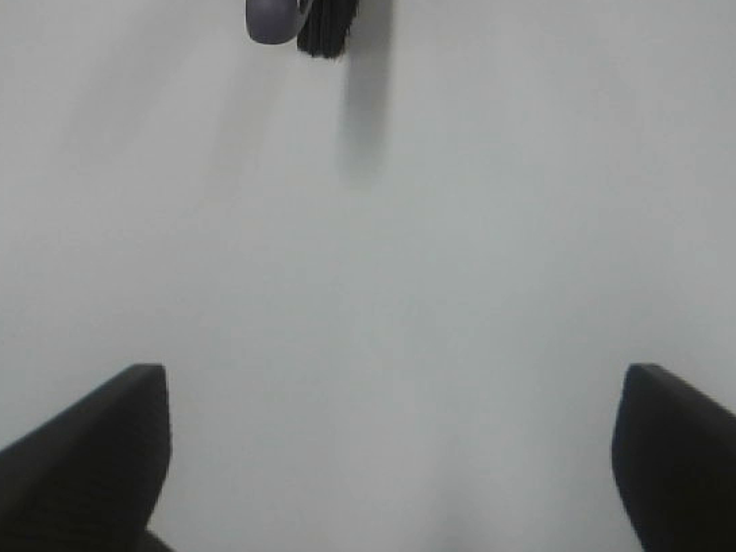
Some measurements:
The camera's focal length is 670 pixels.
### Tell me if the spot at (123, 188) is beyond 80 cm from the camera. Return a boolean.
false

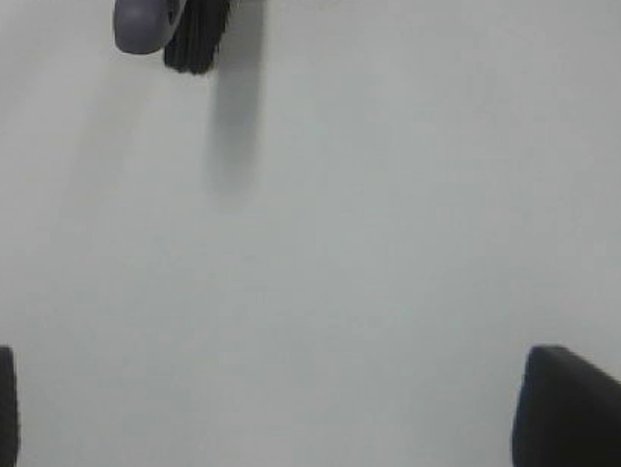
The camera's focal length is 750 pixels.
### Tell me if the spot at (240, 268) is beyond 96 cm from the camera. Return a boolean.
false

